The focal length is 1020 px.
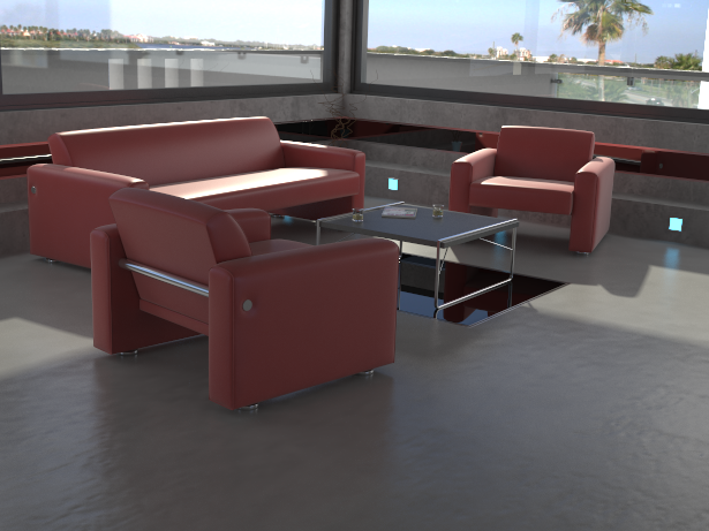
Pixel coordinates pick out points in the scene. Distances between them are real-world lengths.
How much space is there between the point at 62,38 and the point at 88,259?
7.14 feet

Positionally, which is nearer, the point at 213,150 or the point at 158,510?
the point at 158,510

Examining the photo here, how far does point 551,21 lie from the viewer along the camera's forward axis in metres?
9.53

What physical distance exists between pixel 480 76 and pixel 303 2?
1927 mm

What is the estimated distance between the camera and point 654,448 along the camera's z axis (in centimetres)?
427

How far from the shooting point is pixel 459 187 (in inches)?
320

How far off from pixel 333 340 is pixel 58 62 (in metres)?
4.39

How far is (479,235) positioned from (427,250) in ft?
4.71

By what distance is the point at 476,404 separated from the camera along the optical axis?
15.4 feet

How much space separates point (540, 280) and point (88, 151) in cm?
328

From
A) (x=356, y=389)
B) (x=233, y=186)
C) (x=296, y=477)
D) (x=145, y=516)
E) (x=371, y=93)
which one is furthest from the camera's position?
(x=371, y=93)

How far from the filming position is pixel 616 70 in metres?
9.24

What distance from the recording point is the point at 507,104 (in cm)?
985

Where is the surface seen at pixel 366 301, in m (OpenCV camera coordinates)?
(0.06, 0.17, 4.88)

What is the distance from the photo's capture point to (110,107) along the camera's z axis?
8.33 metres

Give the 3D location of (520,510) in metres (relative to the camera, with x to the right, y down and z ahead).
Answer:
(0.60, 0.89, 3.68)

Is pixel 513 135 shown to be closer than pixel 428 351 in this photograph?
No

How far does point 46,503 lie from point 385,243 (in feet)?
6.70

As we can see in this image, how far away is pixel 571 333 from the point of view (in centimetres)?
587

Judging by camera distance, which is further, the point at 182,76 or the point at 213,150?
the point at 182,76

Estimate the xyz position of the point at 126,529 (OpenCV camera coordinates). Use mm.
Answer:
(-770, 892, 3467)

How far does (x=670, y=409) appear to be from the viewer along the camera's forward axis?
472cm

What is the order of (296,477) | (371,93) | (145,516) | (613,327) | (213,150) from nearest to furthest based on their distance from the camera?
(145,516)
(296,477)
(613,327)
(213,150)
(371,93)
